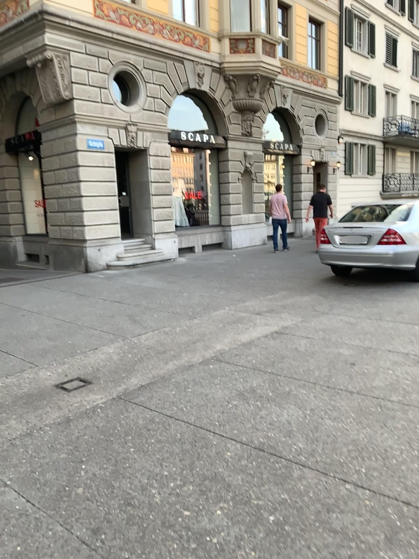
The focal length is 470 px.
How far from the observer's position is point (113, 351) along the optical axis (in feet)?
16.2

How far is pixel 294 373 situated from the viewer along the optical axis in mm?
4020

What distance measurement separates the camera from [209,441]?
294 centimetres

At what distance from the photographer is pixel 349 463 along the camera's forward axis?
2.60m

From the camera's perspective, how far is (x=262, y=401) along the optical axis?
3488mm

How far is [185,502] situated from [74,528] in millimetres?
539

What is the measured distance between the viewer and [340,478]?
246 centimetres

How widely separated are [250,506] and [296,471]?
0.39 meters

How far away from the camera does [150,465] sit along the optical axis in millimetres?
2695

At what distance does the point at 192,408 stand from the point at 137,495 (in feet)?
3.50

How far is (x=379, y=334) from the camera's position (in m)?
4.98

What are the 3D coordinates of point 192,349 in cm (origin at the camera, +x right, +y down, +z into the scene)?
(-19, 75, 486)

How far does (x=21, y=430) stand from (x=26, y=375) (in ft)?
3.87

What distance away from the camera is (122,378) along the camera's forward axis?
4.16m

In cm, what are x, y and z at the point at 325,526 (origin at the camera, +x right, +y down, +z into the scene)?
(52, 113, 212)

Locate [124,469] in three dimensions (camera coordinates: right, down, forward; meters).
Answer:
(-0.49, 1.10, 2.67)
